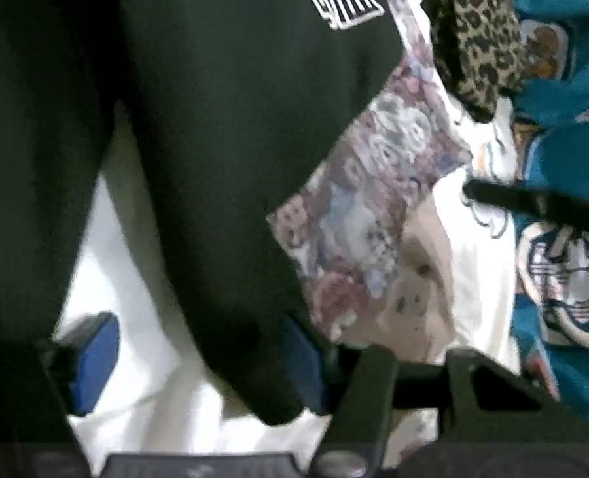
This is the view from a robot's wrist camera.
Q1. What is the distance between the surface at column 222, row 314 and the surface at column 455, row 221, measured point to point? Roughly is fine. Answer in a sentence.
A1. In the real scene, the surface at column 222, row 314 and the surface at column 455, row 221 are separated by 12 inches, point to point.

Q2. Depth to the surface at column 222, row 314, please. Roughly is fine. Answer in a sentence.
A2. The estimated depth of the surface at column 222, row 314 from the camera is 7 inches.

Q3. How much distance separates the camera from the surface at column 557, row 70? Roughly is fine. Answer in a sentence.
A3. From the lens, the surface at column 557, row 70 is about 23 inches away.

Q4. How far back from the surface at column 455, row 221 is the surface at column 557, row 373 along the optical axis? Roughly is fine. Answer in a sentence.
A4. The difference in camera distance, the surface at column 557, row 373 minus the surface at column 455, row 221, is 5 inches.

Q5. Which is the far one, the surface at column 133, row 433 or the surface at column 498, row 456? Answer in a sentence.
A5. Of the surface at column 133, row 433 and the surface at column 498, row 456, the more distant from the viewpoint is the surface at column 133, row 433.

